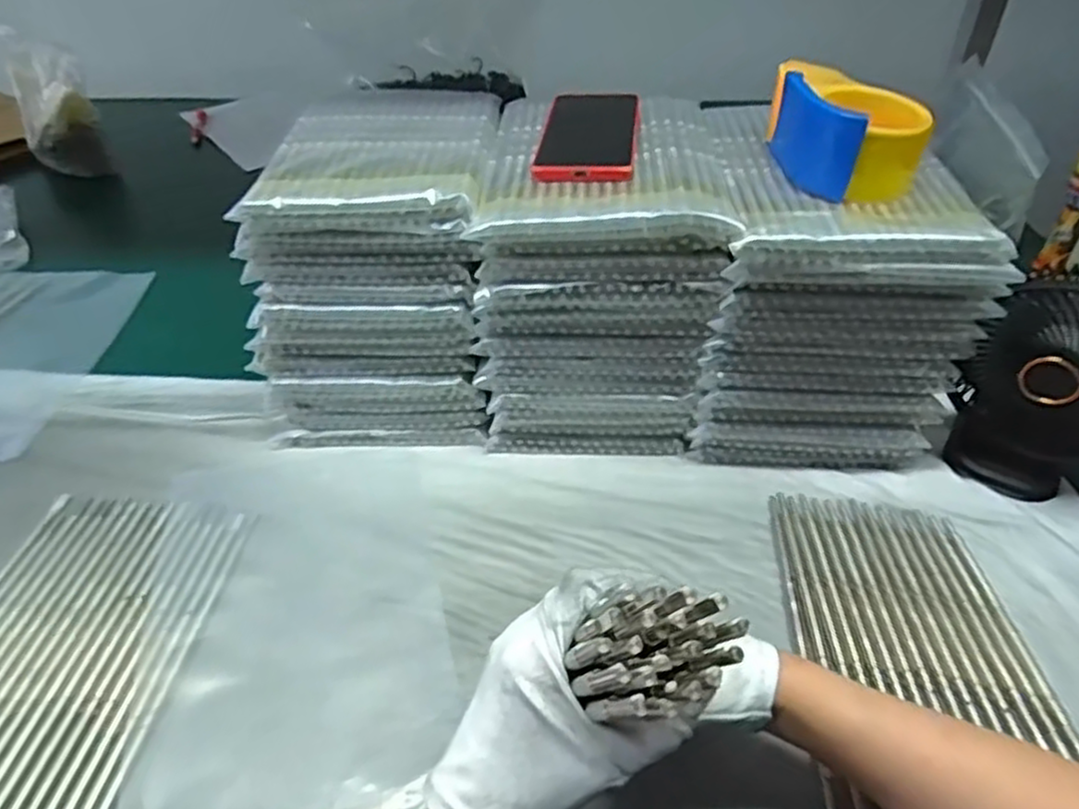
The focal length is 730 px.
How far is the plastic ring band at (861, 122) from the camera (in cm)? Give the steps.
Edges: (770, 112), (918, 166)
True size ≈ 11.8 cm
Apparent size = √((918 − 770)² + (166 − 112)²) = 158 px
Depth = focal length × true size / apparent size = 730 × 11.8 / 158 = 54.5 cm
